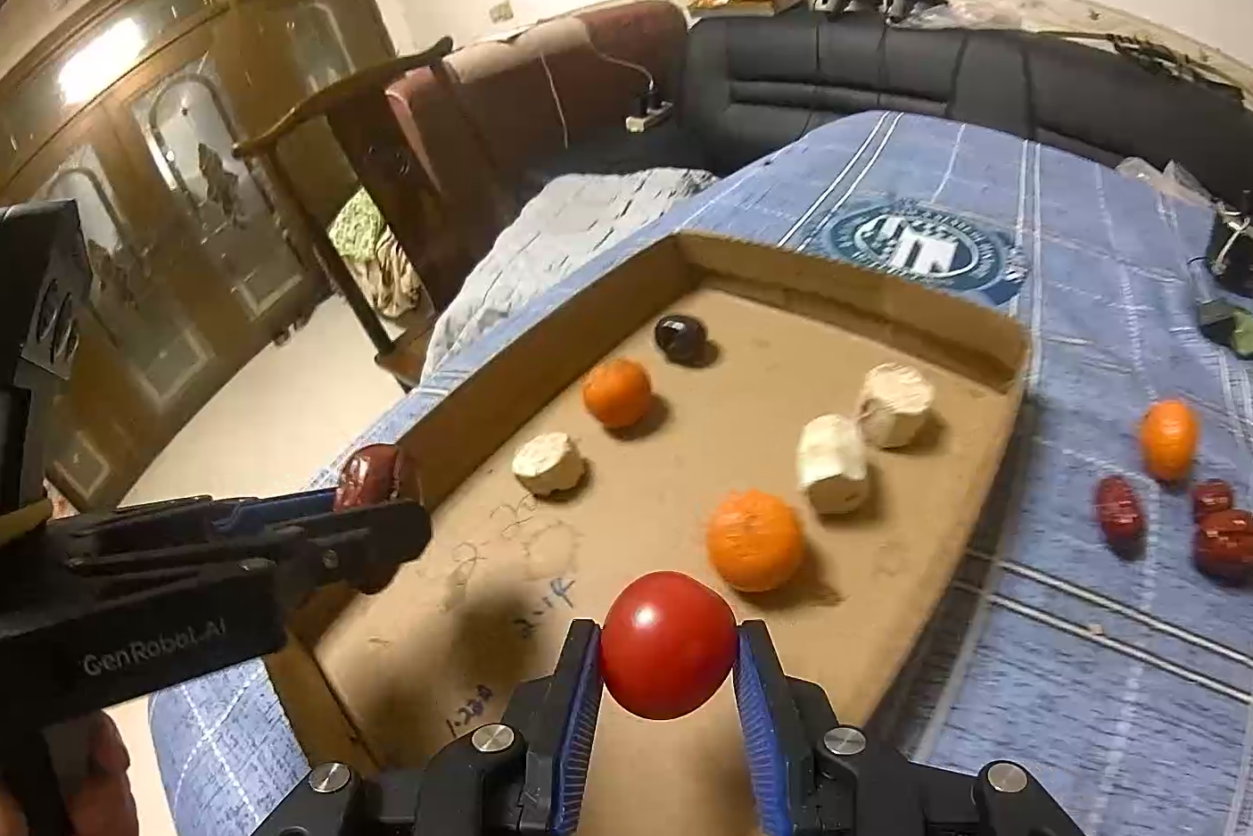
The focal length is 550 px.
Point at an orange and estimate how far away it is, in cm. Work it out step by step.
Pixel: (752, 532)
Endpoints: (719, 505), (791, 576)
Span in the image = √((791 - 719)² + (576 - 505)²) = 101 px
True span ≈ 3.2 cm
Distance = focal length × true span / span in the image = 550 × 3.2 / 101 = 17.4 cm
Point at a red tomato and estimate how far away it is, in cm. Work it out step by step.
Pixel: (667, 633)
Endpoints: (628, 709), (702, 585)
Span in the image = √((702 - 628)² + (709 - 585)²) = 144 px
True span ≈ 3.1 cm
Distance = focal length × true span / span in the image = 550 × 3.1 / 144 = 11.8 cm
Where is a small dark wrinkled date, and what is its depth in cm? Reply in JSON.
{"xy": [1118, 508], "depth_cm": 15.3}
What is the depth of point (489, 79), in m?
0.992
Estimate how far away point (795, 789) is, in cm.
7.1
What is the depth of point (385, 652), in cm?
19.2
